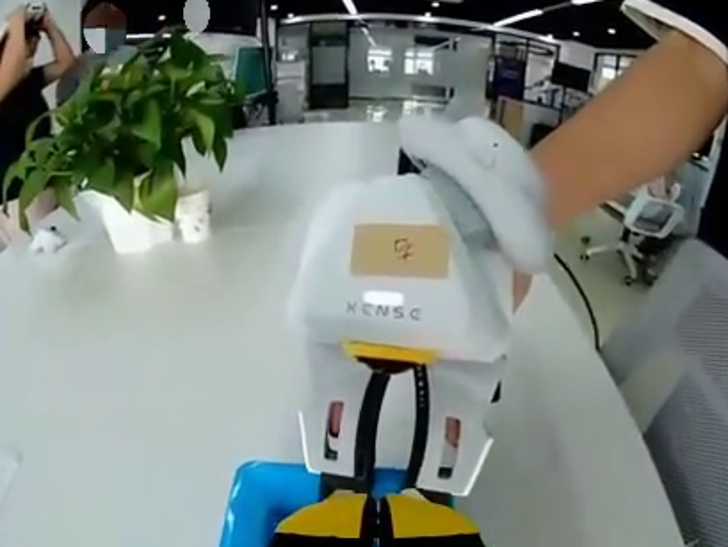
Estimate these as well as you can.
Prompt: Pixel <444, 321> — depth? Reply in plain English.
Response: It's roughly 0.093 meters from the lens.

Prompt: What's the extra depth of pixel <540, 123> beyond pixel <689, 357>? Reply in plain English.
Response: Close to 3.907 meters.

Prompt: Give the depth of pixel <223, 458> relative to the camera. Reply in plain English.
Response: I'd estimate 0.239 meters.

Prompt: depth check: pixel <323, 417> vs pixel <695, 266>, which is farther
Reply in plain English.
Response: Pixel <695, 266> lies farther out.

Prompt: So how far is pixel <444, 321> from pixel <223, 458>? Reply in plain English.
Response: approx 0.228 meters

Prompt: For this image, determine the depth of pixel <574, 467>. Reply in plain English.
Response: Depth: 0.226 meters.

